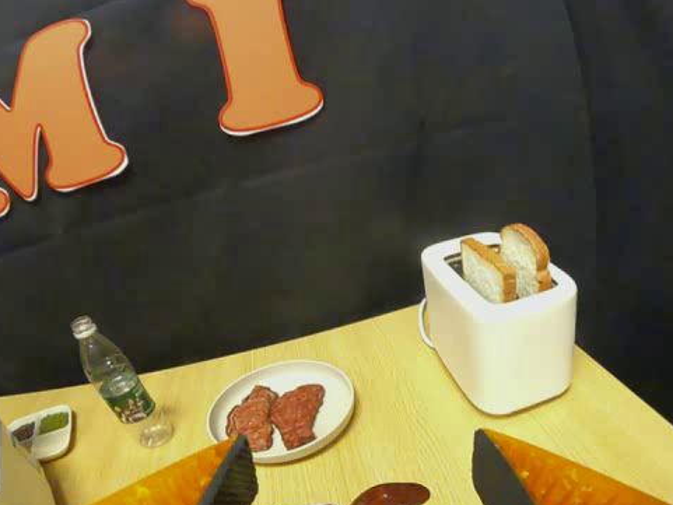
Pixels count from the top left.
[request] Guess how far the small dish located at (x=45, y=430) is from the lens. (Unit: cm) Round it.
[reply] Maybe 56 cm.
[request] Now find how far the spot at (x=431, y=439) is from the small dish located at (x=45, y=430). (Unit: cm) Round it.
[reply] Straight line: 60 cm.
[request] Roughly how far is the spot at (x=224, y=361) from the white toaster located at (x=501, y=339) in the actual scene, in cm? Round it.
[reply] Close to 47 cm.
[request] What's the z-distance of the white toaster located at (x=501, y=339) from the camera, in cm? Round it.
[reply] Looks like 38 cm.
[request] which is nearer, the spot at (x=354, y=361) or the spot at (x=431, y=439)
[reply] The spot at (x=431, y=439) is nearer.
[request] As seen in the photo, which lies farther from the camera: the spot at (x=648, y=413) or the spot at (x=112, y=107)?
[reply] It's the spot at (x=112, y=107).
